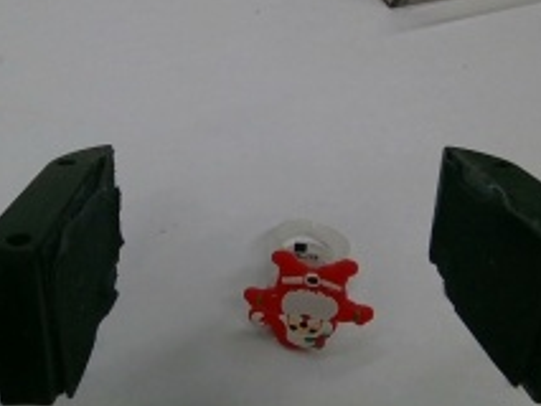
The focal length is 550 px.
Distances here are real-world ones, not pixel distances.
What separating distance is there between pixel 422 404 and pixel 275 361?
0.036 metres

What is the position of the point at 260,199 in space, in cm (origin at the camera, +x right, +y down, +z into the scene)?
(-0.3, -0.1, 15.7)

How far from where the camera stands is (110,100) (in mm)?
166

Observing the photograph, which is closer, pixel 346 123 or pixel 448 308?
pixel 448 308

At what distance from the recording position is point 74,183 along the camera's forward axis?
83 mm

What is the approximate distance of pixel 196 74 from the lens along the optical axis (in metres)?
0.181

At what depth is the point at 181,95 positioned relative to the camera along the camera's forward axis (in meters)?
0.174

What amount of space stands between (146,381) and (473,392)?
79 mm

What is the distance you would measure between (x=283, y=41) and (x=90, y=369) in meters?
0.132

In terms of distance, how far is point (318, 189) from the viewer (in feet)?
0.538

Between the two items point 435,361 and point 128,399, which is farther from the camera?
point 435,361

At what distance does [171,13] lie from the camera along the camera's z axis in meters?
0.195

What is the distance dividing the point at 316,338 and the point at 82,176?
69mm

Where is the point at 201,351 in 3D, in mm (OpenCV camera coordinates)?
(-16, 35, 129)

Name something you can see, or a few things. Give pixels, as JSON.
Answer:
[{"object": "small red Santa ring", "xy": [308, 303]}]

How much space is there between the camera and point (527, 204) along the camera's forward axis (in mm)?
81

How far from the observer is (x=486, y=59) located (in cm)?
21.9

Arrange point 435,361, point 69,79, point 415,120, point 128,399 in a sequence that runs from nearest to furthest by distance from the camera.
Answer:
point 128,399, point 435,361, point 69,79, point 415,120
